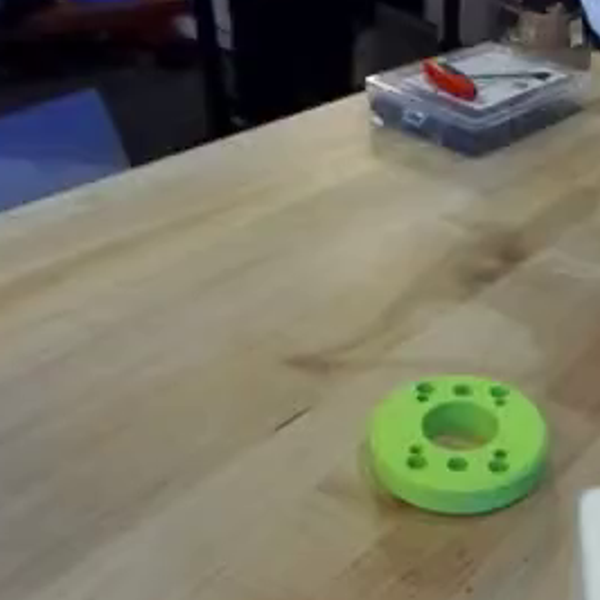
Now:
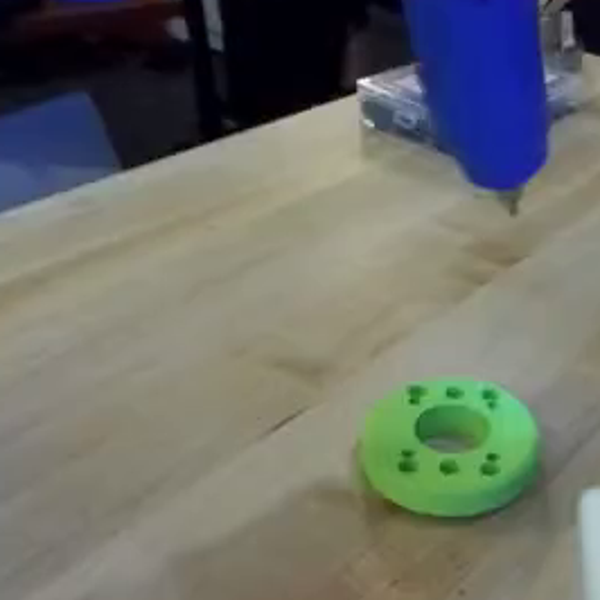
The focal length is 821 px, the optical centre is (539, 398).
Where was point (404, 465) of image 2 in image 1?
[412, 462]
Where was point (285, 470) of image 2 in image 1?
[293, 466]
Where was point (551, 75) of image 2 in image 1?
[560, 73]
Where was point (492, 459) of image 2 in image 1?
[500, 456]
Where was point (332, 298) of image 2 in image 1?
[341, 295]
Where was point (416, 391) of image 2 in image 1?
[424, 388]
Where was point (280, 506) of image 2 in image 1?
[289, 502]
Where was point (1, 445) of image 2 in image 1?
[11, 440]
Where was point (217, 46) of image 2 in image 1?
[226, 44]
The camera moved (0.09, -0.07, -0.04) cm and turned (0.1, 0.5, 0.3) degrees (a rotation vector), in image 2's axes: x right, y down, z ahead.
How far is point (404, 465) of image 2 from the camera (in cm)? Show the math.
Same point in image 1: (412, 462)
Lens distortion: small
With the camera's turn undone = (412, 462) rotated by (-0.1, -0.5, -0.3) degrees = (405, 464)
Shift in x = 405 − 404 = 1 px, too small to triangulate
Depth by eye ≈ 39.0 cm
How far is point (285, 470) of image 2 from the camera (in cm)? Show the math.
Same point in image 1: (293, 466)
Lens distortion: small
With the camera's turn undone = (293, 466) rotated by (-0.1, -0.5, -0.3) degrees = (285, 469)
Shift in y = 469 − 470 = -1 px, too small to triangulate
Depth by eye ≈ 40.2 cm
